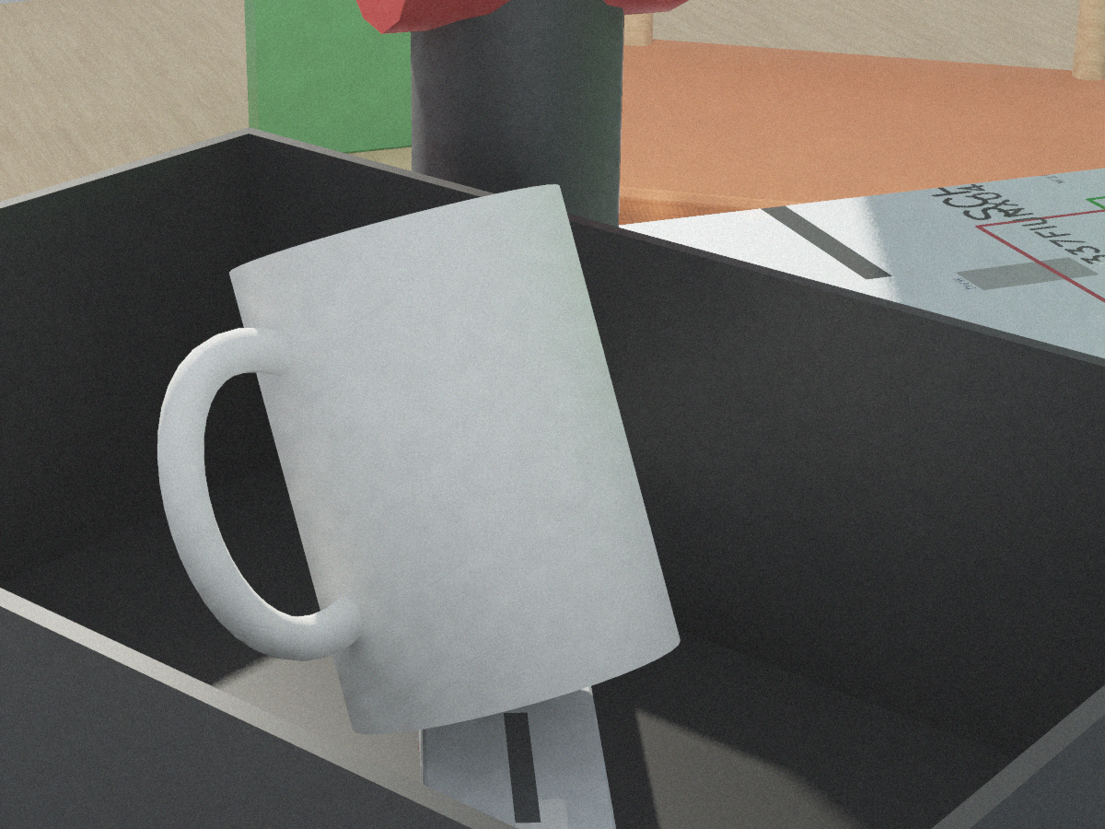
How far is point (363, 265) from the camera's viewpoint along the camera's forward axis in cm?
52.0

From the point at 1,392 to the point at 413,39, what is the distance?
180 mm

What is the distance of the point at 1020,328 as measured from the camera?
945 mm

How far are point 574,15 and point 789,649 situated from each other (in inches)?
8.45

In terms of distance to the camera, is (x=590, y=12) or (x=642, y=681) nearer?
(x=642, y=681)

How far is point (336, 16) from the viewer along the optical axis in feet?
10.48

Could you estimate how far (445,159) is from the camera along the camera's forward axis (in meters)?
0.78

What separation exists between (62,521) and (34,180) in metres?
2.49

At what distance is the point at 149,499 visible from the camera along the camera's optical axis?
0.77 m

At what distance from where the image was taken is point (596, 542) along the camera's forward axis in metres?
0.53

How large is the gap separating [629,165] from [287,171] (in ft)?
3.23

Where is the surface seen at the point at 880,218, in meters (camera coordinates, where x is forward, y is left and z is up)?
(1.067, -0.147, 0.087)

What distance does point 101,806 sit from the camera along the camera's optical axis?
46.4 cm

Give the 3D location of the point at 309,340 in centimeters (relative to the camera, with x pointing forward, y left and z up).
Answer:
(52.7, 5.4, 1.6)

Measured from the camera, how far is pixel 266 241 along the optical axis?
2.517ft

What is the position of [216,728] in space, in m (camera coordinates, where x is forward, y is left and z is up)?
(0.432, 0.061, -0.057)

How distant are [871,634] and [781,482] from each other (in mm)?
49

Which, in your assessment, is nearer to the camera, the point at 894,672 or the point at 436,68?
the point at 894,672

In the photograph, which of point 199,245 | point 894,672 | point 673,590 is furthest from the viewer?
point 199,245

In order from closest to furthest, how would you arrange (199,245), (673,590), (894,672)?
(894,672)
(673,590)
(199,245)

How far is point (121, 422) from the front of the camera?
2.448 feet

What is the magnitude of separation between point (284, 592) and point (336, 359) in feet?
0.69

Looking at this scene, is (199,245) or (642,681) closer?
(642,681)
